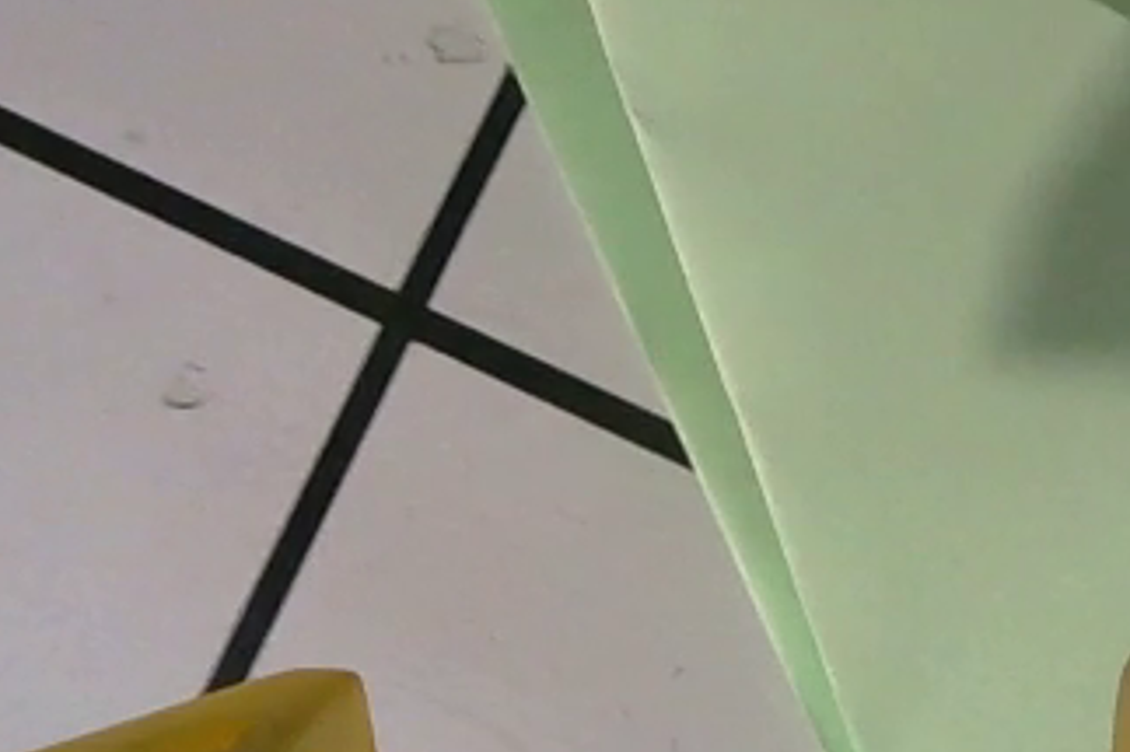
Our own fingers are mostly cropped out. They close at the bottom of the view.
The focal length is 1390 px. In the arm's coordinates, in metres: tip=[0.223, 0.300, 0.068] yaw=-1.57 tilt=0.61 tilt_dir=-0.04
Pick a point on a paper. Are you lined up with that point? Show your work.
Paper: at (1040, 341)
Where the gripper would land if lowered vertically: (720, 625)
Offset right in the picture ≈ 0.028 m
Offset up in the picture ≈ 0.029 m
Picture right, in the arm's axes = (cos(yaw), sin(yaw)) = (cos(-1.57), sin(-1.57)) = (0.001, -1.000)
Picture up, in the arm's axes = (-sin(yaw), cos(yaw)) = (1.000, 0.001)
Move = offset right · picture right + offset up · picture up = 0.028 · (0.001, -1.000) + 0.029 · (1.000, 0.001) = (0.029, -0.028) m
Target = tip + move = (0.223, 0.300) + (0.029, -0.028) = (0.252, 0.272) m
Distance to move = √(0.029² + (-0.028)²) = 0.040 m
Lined up (within 0.02 m)? 0.040 ≥ 0.02, so no
